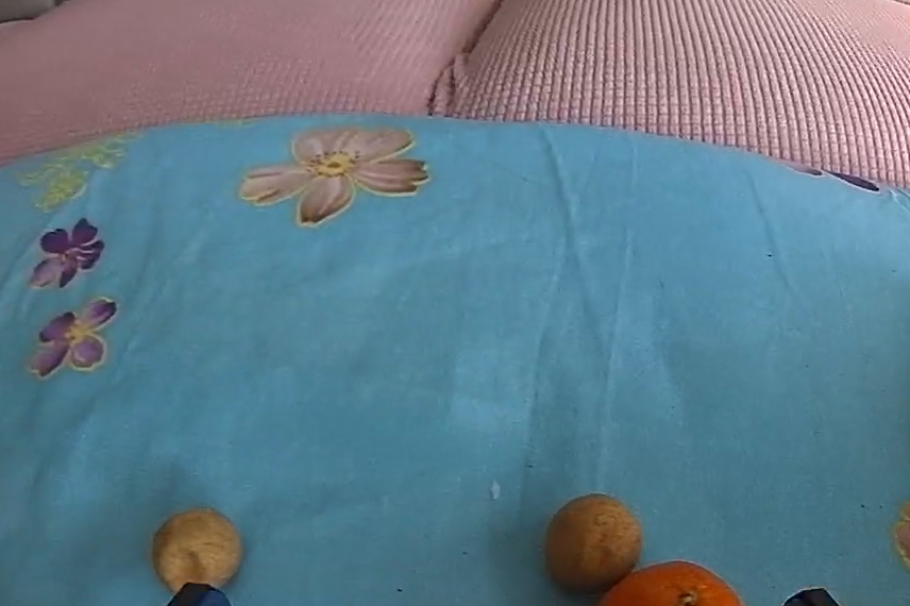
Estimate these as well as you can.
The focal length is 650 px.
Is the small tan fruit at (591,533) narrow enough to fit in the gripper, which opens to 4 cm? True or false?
true
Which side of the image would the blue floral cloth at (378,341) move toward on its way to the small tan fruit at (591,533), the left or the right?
right
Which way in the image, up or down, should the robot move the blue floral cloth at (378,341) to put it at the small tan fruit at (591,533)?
down
